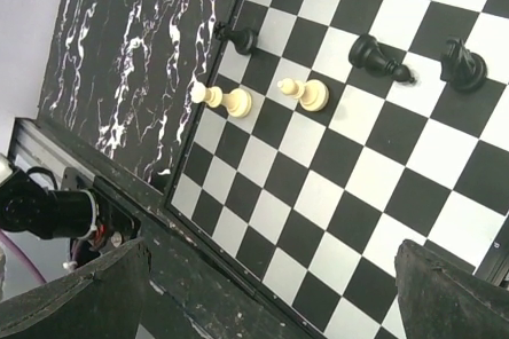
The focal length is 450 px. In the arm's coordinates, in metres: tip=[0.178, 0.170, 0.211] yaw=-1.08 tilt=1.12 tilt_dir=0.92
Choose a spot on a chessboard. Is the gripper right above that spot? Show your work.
Chessboard: pixel (305, 199)
Going straight down, the gripper lands at: (454, 241)
Error right in the picture: about -0.115 m
Error up in the picture: about 0.032 m
Picture right, in the arm's axes = (cos(yaw), sin(yaw)) = (cos(-1.08), sin(-1.08)) = (0.471, -0.882)
Picture up, in the arm's axes = (-sin(yaw), cos(yaw)) = (0.882, 0.471)
Move = error right * picture right + error up * picture up = -0.115 * (0.471, -0.882) + 0.032 * (0.882, 0.471) = (-0.026, 0.117) m
New position = tip + move = (0.178, 0.170) + (-0.026, 0.117) = (0.152, 0.287) m
Distance to move = sqrt((-0.026)^2 + 0.117^2) = 0.120 m
Lined up (within 0.02 m)? 0.120 >= 0.02, so no
